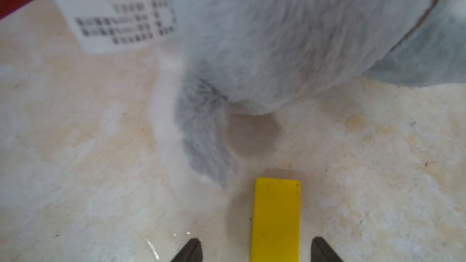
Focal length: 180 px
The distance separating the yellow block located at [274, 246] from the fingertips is 0.027 m.
